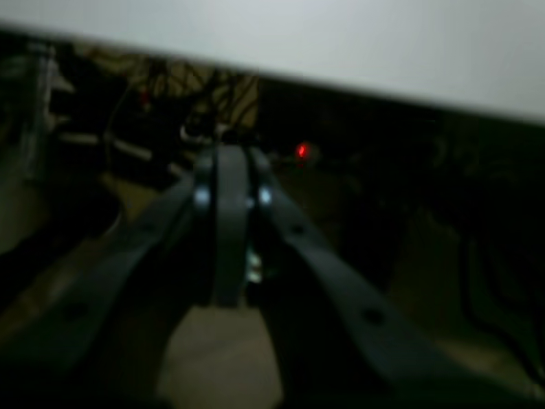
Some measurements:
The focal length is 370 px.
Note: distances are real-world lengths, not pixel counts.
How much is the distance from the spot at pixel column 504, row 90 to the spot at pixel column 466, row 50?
23 mm
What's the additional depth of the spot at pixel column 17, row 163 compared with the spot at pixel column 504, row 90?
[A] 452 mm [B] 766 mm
[B]
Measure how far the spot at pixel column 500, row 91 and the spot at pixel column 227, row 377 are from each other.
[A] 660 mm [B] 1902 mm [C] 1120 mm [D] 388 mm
[C]
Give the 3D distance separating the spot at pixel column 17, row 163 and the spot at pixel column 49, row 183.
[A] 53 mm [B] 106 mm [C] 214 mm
[B]
